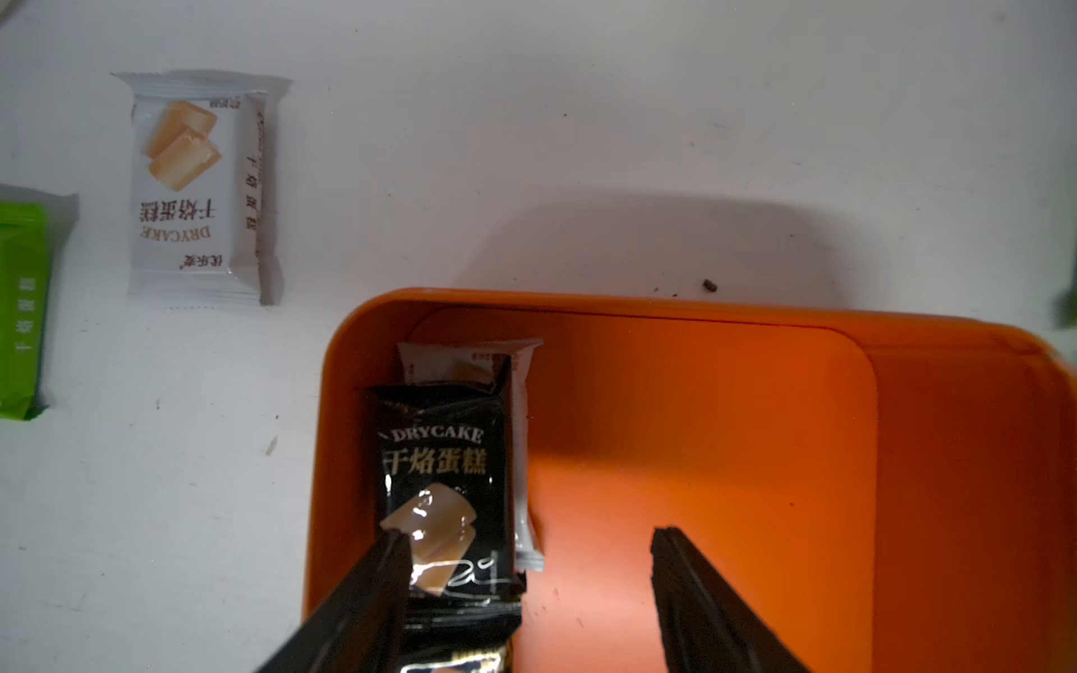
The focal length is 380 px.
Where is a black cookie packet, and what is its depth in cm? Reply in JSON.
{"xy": [443, 424], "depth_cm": 11.4}
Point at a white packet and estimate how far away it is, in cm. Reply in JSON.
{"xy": [199, 120], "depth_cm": 14.4}
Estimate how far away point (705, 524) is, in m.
0.144
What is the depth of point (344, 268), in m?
0.154
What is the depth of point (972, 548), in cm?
10.8
